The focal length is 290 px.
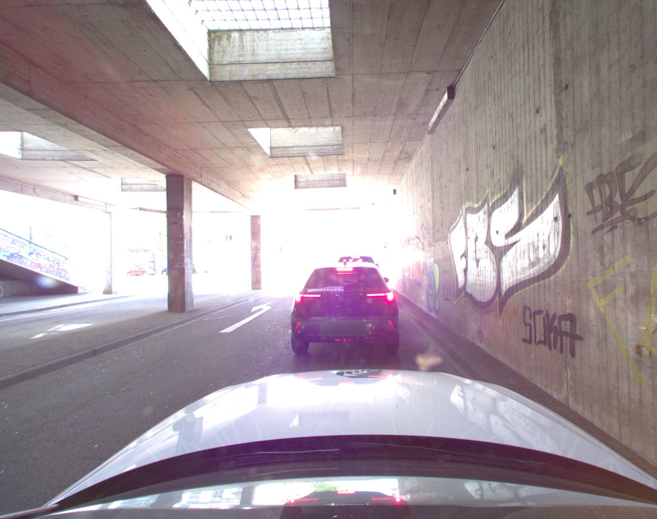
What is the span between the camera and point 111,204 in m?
16.7

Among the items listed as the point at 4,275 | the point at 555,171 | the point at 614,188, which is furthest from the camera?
the point at 4,275

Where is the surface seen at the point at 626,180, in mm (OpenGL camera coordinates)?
(2227, 578, -1929)

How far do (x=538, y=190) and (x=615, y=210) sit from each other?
39.3 inches

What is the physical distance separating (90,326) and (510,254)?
9.67 metres

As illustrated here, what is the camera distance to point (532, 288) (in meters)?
3.10

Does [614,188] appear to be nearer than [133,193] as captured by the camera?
Yes

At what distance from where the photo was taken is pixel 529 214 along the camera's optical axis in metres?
3.14

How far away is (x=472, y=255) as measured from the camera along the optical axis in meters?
4.79

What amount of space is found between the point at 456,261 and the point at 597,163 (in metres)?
3.47

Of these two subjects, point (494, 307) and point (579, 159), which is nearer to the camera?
point (579, 159)

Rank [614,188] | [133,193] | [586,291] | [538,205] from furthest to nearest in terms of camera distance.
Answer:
[133,193], [538,205], [586,291], [614,188]

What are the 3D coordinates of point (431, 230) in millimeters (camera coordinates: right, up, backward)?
(2721, 749, -7222)

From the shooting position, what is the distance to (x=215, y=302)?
11145 millimetres

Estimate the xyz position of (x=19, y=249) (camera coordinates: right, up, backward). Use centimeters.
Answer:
(-1370, 45, -1433)

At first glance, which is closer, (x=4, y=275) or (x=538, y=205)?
(x=538, y=205)

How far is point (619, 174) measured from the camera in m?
2.00

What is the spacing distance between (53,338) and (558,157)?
8.81 meters

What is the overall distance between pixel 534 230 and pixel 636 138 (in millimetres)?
1303

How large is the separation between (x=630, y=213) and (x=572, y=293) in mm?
853

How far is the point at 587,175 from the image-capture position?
2.30 metres

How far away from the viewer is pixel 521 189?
324 centimetres

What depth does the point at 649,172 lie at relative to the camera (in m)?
1.78
